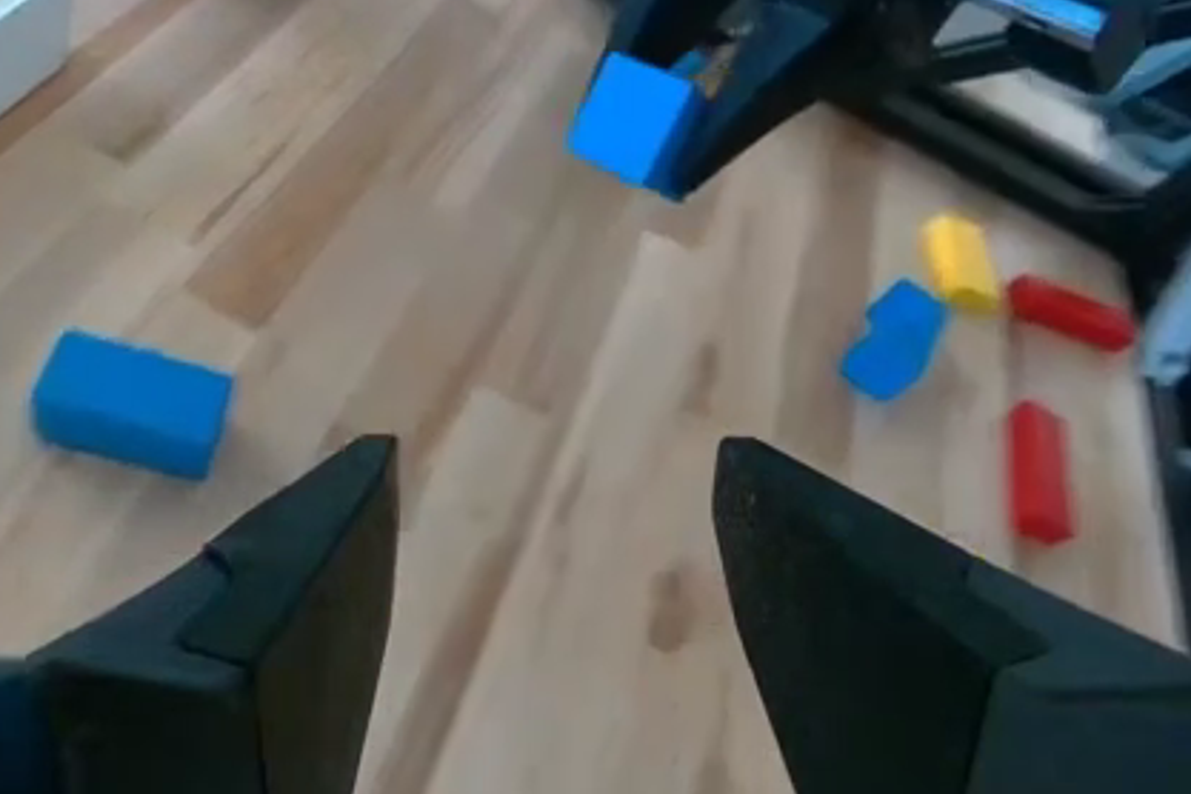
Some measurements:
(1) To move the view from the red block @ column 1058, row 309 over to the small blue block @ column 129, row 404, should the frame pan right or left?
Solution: Left.
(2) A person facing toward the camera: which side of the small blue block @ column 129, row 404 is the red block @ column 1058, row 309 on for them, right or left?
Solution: Left.
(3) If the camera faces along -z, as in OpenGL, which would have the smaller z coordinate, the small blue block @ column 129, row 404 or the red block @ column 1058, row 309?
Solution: The red block.
